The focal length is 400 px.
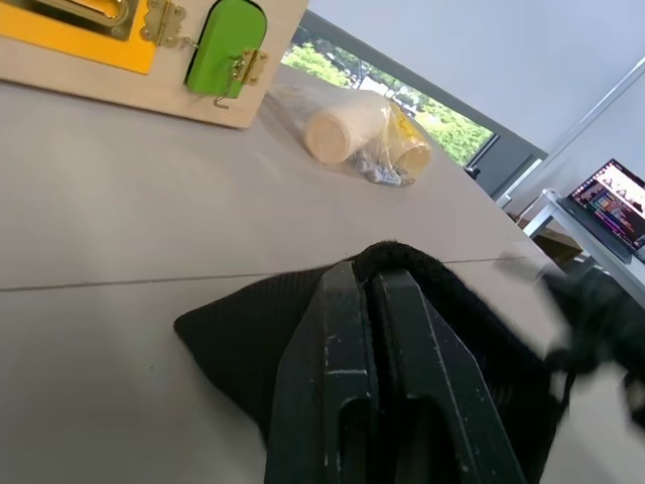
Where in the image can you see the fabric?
(237, 334)

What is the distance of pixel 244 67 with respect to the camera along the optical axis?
305 millimetres

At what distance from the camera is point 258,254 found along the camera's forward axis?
257 millimetres

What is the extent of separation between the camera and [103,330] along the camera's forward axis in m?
0.17

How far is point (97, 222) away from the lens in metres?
0.21

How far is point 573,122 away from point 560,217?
0.33 meters

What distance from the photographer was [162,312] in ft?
0.63

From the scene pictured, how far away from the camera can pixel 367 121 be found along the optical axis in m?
0.41

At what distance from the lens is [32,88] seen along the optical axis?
0.816ft

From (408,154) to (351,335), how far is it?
417 mm

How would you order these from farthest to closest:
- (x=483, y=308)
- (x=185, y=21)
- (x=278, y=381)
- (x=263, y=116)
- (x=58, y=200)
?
(x=263, y=116), (x=185, y=21), (x=58, y=200), (x=483, y=308), (x=278, y=381)

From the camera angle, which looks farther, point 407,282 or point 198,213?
point 198,213

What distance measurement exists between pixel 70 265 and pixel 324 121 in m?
0.27

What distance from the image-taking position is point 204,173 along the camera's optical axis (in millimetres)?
286

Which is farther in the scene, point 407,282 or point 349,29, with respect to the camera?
point 349,29

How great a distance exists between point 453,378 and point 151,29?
0.28 metres

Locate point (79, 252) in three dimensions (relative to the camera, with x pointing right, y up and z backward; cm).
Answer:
(-11.6, -0.4, -18.9)

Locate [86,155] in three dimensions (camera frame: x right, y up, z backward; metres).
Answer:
(-0.141, 0.053, -0.236)
